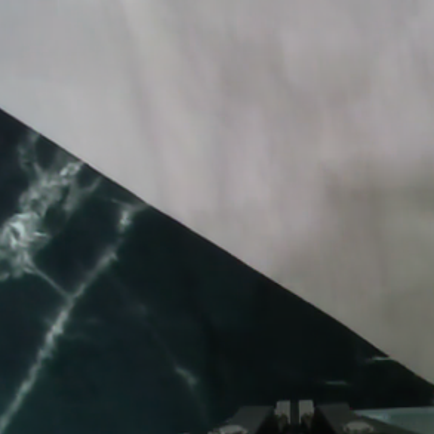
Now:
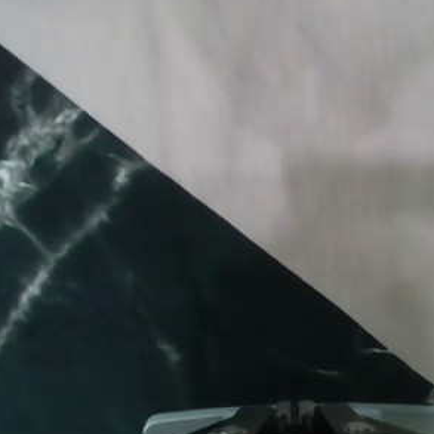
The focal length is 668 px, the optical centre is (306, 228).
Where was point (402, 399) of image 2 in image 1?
[408, 402]
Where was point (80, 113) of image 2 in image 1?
[82, 165]
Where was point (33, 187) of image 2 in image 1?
[46, 235]
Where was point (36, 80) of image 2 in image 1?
[39, 139]
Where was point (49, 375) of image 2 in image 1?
[78, 406]
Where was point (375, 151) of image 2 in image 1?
[354, 174]
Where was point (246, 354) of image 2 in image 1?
[257, 372]
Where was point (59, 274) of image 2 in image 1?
[79, 312]
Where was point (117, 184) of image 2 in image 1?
[122, 226]
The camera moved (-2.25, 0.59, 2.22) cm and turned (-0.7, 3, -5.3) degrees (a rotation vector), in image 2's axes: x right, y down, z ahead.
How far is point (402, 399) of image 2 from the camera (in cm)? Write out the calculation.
Same point in image 1: (408, 402)
Lens distortion: small
Corrected for the turn = (408, 402) rotated by (0.7, -3, 5.3) degrees = (356, 399)
Shift in x = 356 - 402 = -46 px
Pixels from centre = 356 - 306 = 50 px
Depth = (focal length * move right - pixels from centre * move ahead) / shift = (668 * (-2.25) - 50 * 2.22) / (-46) = (-1503 - 111) / (-46) = -1614 / (-46) = 35.1 cm
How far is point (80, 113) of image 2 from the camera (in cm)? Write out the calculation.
Same point in image 1: (82, 165)
Lens distortion: small
Corrected for the turn = (82, 165) rotated by (0.7, -3, 5.3) degrees = (49, 133)
Shift in x = 49 - 80 = -31 px
Pixels from centre = 49 - 306 = -257 px
Depth = (focal length * move right - pixels from centre * move ahead) / shift = (668 * (-2.25) - (-257) * 2.22) / (-31) = (-1503 - (-570.54)) / (-31) = -932.46 / (-31) = 30.1 cm
